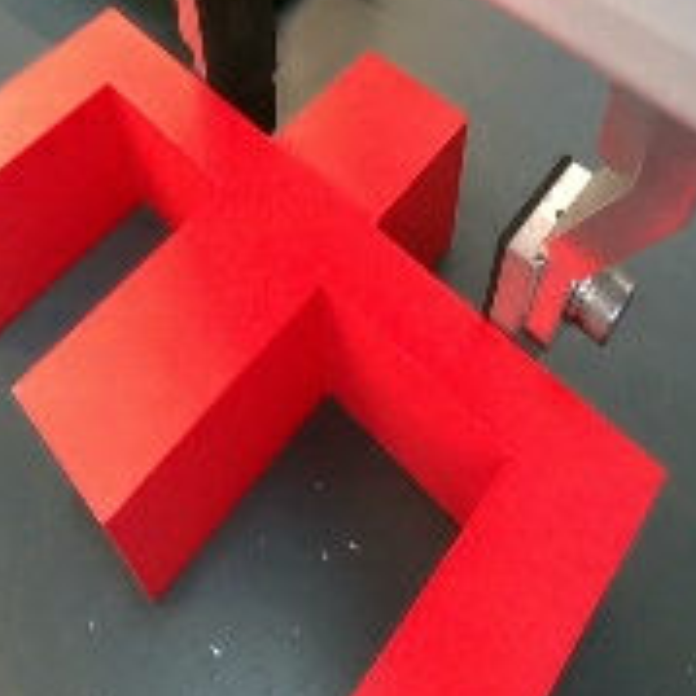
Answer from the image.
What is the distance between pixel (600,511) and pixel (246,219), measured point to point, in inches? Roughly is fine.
3
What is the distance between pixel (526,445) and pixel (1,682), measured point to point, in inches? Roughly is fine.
4
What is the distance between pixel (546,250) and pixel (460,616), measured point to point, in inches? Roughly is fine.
2
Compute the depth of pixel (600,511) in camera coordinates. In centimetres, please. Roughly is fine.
11
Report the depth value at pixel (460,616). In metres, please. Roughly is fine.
0.10
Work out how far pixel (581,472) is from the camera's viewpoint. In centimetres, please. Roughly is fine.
11
